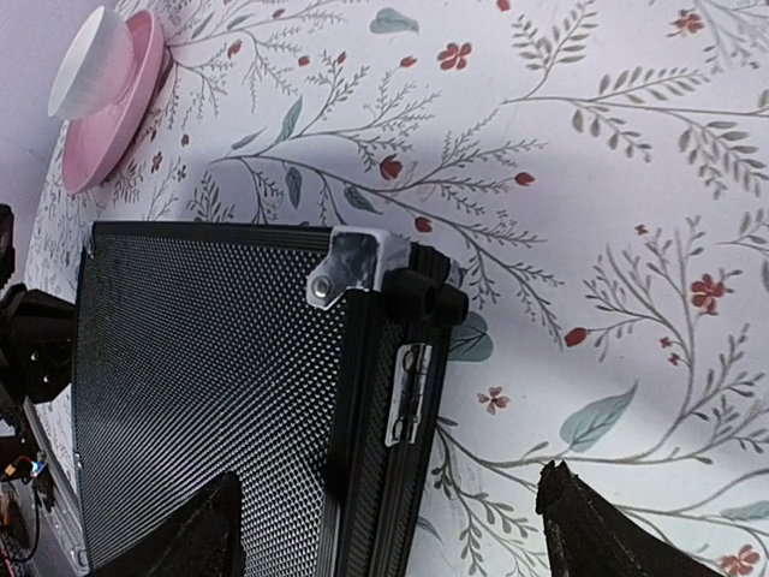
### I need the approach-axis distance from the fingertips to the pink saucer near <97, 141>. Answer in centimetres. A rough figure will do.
Approximately 31 centimetres

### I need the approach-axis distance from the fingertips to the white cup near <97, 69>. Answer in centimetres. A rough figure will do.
Approximately 26 centimetres

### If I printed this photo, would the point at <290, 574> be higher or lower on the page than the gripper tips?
Lower

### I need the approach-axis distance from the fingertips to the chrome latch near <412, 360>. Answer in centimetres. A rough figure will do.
Approximately 4 centimetres

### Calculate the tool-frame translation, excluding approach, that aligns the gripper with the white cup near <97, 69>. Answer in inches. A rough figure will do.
Left 10 inches, up 6 inches

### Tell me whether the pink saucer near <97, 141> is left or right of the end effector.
Left

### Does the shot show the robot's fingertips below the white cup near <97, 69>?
Yes

